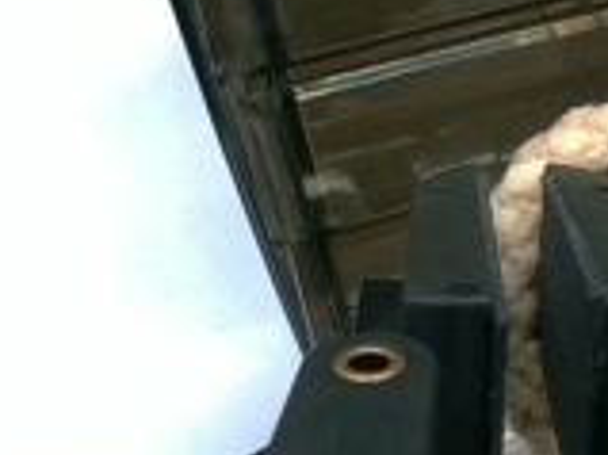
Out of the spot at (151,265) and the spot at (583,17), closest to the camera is the spot at (583,17).
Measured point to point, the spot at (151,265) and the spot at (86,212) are 0.026 m apart.
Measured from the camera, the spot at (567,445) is 0.087 m away.
